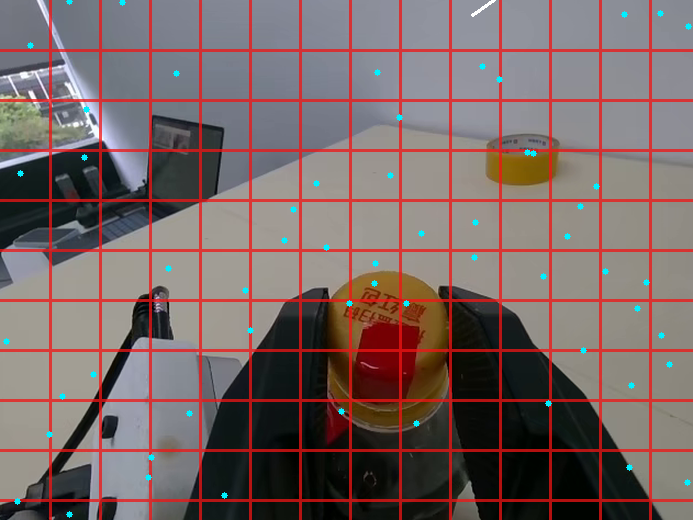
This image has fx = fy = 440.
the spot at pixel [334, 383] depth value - 9.3 cm.
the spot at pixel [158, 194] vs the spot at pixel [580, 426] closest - The spot at pixel [580, 426].
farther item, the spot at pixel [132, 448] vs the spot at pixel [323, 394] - The spot at pixel [132, 448].
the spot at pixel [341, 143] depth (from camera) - 75.8 cm.
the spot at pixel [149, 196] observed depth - 97.5 cm.
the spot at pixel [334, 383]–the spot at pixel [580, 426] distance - 4.8 cm.
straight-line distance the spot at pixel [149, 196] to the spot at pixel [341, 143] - 49.1 cm.
